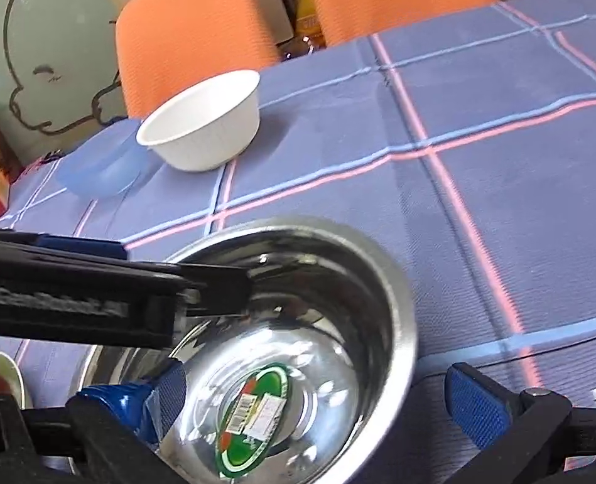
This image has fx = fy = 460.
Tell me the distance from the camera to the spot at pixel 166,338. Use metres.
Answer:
0.133
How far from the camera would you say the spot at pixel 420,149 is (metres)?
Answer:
0.295
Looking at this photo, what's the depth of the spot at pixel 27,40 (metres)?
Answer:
1.370
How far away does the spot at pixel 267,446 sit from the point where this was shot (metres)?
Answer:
0.156
